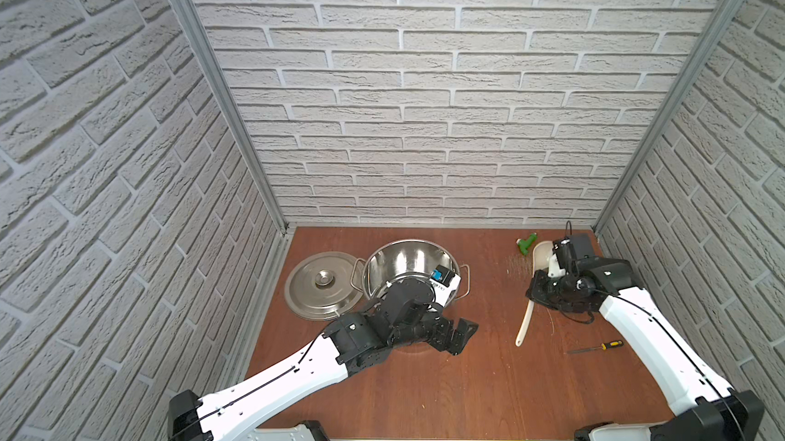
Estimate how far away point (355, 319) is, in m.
0.512
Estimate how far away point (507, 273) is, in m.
1.104
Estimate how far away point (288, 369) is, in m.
0.447
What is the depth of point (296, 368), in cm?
45.1
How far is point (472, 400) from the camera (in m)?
0.849
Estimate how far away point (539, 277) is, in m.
0.719
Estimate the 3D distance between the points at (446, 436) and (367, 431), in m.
0.190
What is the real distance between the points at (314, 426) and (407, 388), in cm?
25.4
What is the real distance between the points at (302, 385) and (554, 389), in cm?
68.3
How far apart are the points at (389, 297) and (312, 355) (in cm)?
13.6
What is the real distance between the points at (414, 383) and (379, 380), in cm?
9.2
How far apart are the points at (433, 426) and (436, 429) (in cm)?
1.0
